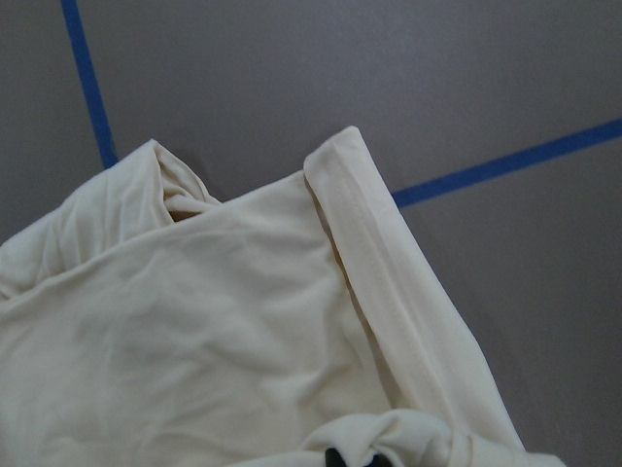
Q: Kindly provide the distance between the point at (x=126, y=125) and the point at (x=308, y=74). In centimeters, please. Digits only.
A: 11.6
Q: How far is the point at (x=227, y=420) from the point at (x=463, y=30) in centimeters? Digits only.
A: 25.8
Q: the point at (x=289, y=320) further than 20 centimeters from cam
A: Yes
